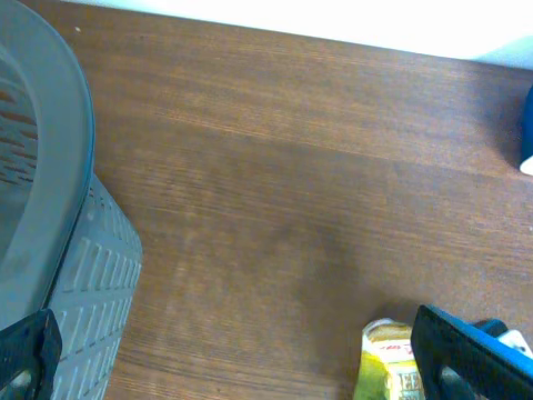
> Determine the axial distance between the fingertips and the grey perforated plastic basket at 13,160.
About 23.2 centimeters along the axis.
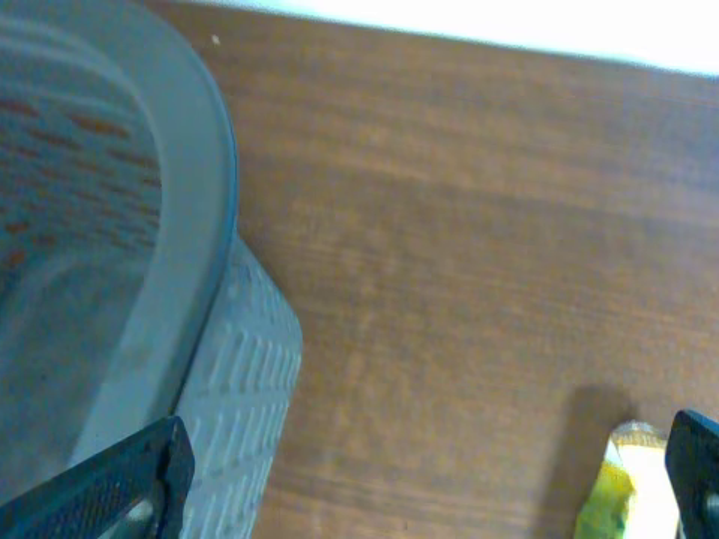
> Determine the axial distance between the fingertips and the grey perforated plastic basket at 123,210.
About 22.2 centimeters along the axis.
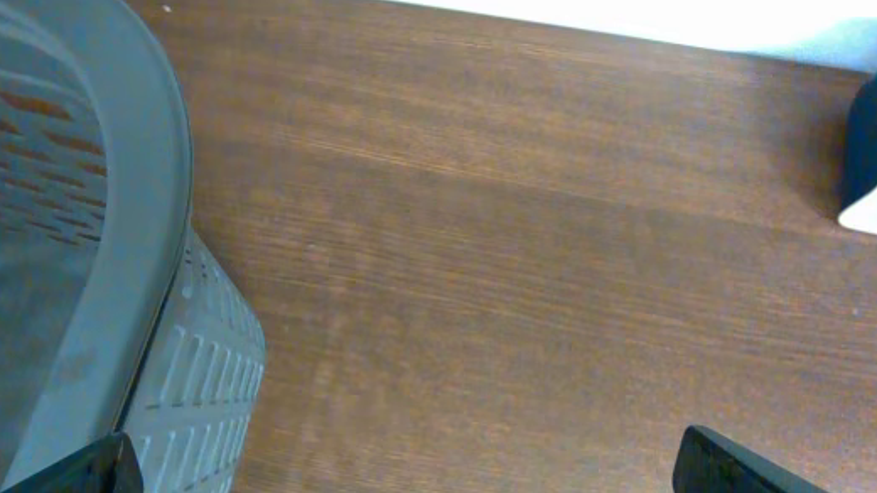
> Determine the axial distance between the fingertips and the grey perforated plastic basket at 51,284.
About 26.7 centimeters along the axis.
